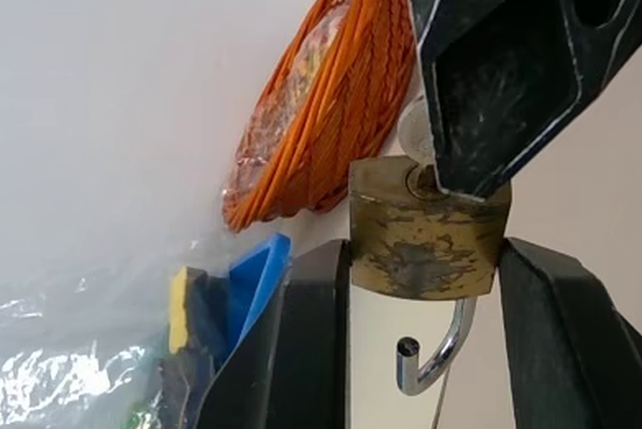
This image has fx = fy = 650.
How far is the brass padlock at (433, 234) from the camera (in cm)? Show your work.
Actual size ≈ 2.3 cm
Opposite edges: (350, 215), (499, 250)
Size in pixels = √((499 - 350)² + (250 - 215)²) = 153 px
Distance from the camera = focal length · actual size / size in pixels = 650 · 2.3 / 153 = 9.8 cm
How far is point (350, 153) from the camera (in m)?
0.479
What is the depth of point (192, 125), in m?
0.660
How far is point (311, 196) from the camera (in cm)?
49.7
